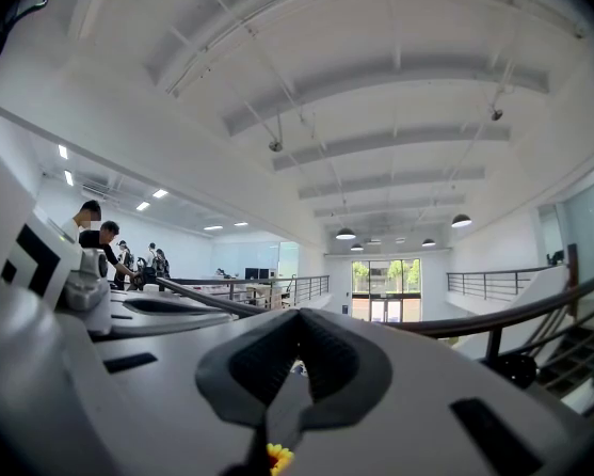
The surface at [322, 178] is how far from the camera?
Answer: 4.46 m
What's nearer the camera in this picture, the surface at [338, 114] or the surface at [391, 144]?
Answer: The surface at [338, 114]
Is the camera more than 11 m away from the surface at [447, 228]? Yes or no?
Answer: No
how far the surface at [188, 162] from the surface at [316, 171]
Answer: 3.07 m
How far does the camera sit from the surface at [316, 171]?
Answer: 4.08 m
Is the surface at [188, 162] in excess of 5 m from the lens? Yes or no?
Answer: No
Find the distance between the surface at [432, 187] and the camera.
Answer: 4.09 m
